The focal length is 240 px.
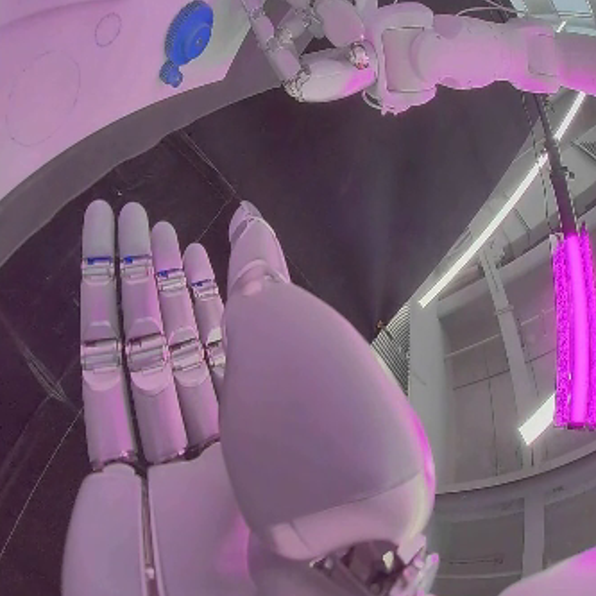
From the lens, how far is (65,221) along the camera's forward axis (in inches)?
20.32

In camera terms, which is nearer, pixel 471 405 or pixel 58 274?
pixel 58 274

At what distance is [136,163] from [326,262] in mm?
864

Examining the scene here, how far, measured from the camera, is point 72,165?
0.527ft

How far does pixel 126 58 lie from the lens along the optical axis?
5.43 inches

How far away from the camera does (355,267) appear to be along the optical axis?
1.144 meters

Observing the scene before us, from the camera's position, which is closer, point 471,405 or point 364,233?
point 364,233

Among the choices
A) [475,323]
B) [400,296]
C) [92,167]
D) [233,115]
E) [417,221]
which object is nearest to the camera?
[92,167]

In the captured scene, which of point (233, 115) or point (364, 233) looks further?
point (364, 233)

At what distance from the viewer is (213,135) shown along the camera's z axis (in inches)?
32.34

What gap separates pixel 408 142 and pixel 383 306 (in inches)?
26.97

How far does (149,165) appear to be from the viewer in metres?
0.728

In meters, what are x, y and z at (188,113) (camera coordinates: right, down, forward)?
(-0.172, -0.240, 0.322)

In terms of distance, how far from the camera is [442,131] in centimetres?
79.4

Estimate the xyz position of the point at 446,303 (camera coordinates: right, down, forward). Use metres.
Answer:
(1.876, 0.059, 2.766)

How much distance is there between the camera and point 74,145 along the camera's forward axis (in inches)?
5.84

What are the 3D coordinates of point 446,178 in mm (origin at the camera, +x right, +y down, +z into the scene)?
(646, -404, 894)

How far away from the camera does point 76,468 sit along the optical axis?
449 mm

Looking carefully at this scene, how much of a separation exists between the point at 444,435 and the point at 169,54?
270.4 cm

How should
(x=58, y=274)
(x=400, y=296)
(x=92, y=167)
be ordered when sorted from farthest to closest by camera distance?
(x=400, y=296)
(x=58, y=274)
(x=92, y=167)

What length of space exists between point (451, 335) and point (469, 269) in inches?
27.10

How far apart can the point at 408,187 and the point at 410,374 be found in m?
1.247

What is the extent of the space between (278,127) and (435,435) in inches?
87.05
